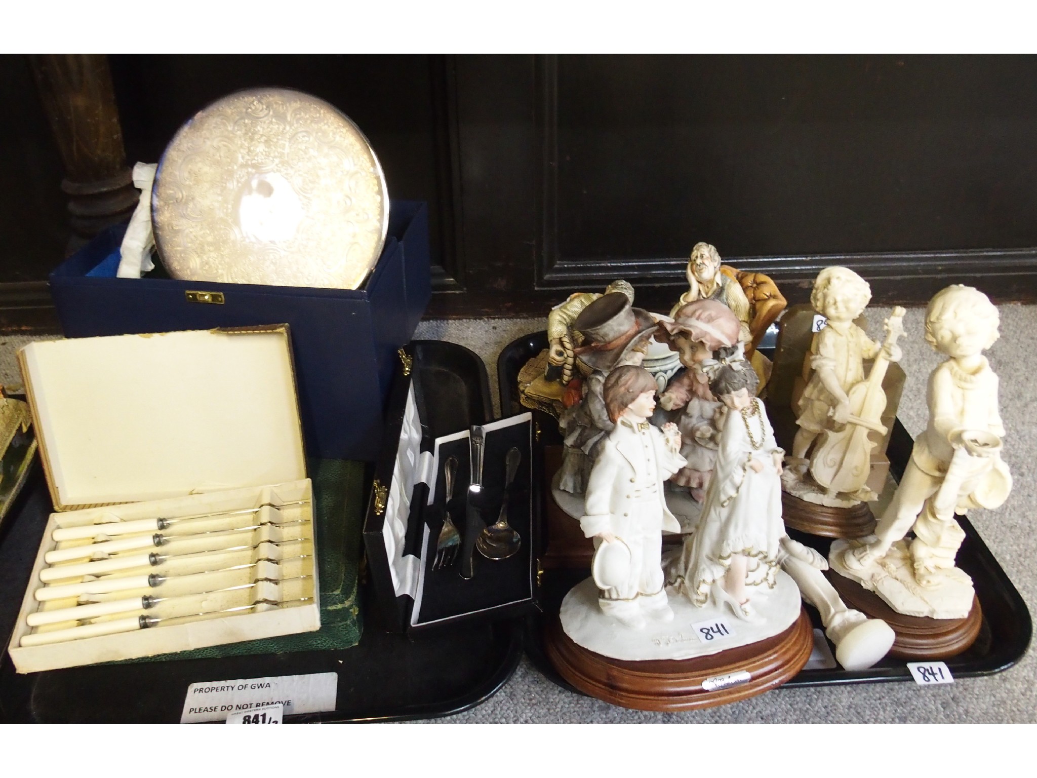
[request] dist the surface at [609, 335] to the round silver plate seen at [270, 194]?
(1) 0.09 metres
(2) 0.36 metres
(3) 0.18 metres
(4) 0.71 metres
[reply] (2) 0.36 metres
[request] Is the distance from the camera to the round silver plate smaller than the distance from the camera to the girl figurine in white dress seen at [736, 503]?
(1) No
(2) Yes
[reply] (1) No
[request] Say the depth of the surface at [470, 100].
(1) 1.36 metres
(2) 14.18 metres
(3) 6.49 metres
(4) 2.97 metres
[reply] (1) 1.36 metres
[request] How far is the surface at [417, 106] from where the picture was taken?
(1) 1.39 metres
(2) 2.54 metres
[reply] (1) 1.39 metres
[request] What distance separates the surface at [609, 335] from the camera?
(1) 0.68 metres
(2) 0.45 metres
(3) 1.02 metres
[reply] (3) 1.02 metres
